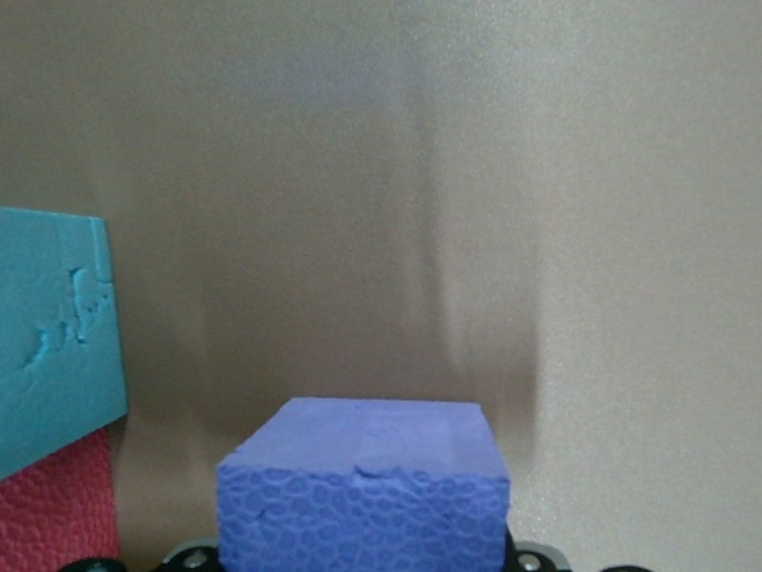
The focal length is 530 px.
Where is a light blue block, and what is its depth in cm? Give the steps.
Position in the image: (48, 353)
Edge pixels: (50, 213), (50, 452)
Span in pixels = 452 − 213 = 239 px
Actual span ≈ 6.1 cm
Distance from the camera = focal length × actual span / span in pixels = 530 × 6.1 / 239 = 13.5 cm
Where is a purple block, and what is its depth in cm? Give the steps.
Position in the image: (363, 507)
Edge pixels: (219, 524), (505, 524)
Span in pixels = 505 − 219 = 286 px
Actual span ≈ 5.7 cm
Distance from the camera = focal length × actual span / span in pixels = 530 × 5.7 / 286 = 10.6 cm
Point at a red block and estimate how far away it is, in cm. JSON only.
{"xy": [45, 518], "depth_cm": 13.9}
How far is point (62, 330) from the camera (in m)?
0.137
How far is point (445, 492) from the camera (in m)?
0.102
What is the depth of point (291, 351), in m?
0.161
